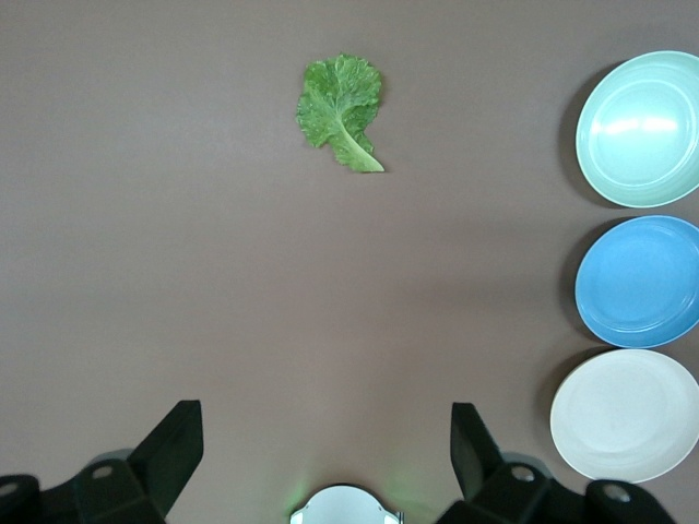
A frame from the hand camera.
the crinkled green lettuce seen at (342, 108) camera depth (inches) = 22.9
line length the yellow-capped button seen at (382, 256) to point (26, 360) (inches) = Yellow-capped button not visible
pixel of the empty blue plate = (639, 281)
